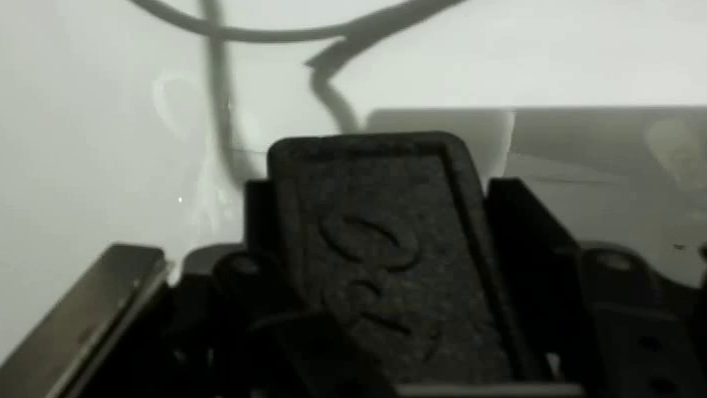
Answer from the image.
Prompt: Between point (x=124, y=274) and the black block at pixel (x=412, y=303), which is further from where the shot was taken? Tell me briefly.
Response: It's the black block at pixel (x=412, y=303).

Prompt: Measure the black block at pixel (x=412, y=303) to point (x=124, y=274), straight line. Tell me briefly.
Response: Roughly 5.9cm.

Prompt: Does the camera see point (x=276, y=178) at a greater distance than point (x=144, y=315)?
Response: Yes

